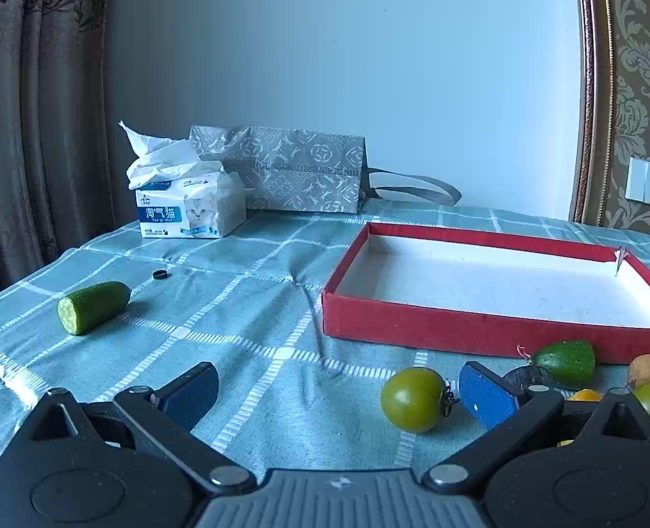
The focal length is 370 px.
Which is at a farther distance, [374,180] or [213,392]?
[374,180]

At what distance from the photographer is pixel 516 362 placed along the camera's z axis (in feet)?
0.748

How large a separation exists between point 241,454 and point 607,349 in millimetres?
245

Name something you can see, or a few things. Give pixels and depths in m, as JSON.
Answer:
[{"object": "tissue pack", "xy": [192, 210], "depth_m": 0.456}, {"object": "grey patterned bag", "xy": [294, 167], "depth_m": 0.555}, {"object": "green tomato", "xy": [414, 398], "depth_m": 0.170}, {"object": "shallow red box", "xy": [509, 336], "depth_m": 0.222}, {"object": "blue-green checked cloth", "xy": [254, 302], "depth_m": 0.313}]

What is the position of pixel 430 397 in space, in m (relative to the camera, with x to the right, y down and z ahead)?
(0.051, 0.065, 0.169)

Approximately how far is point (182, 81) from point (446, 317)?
0.941 m

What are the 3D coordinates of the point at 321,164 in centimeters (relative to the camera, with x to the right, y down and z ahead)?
(-0.6, -14.9, 54.9)

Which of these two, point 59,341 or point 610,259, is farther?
point 610,259

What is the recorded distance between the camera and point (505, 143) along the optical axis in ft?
2.292

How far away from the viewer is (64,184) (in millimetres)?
784

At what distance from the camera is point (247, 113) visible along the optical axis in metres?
0.851

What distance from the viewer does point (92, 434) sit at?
0.067 m

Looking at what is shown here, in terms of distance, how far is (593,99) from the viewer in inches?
21.17

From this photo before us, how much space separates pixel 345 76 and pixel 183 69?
1.458ft

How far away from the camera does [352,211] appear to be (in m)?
0.536

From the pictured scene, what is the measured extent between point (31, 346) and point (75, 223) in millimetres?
757

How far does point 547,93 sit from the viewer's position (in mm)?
626

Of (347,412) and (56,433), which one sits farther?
(347,412)
